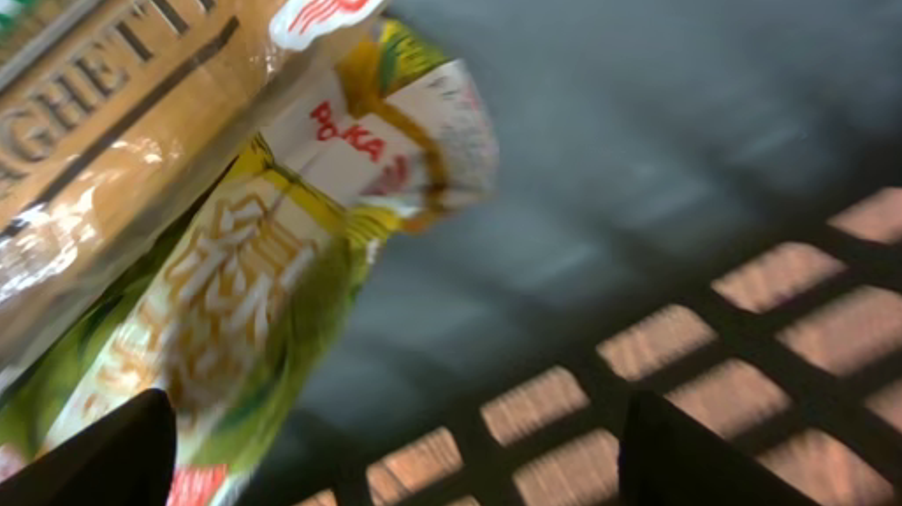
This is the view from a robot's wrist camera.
how far till the fingertips are even with the spaghetti pack @ (20,113) Approx. 1.1 cm.
In the approach direction, what's the distance between the fingertips and the green-and-yellow pouch @ (266,278)? Approx. 1.1 cm.
Please say if the spaghetti pack @ (20,113) is on the left or right of the tool. Left.
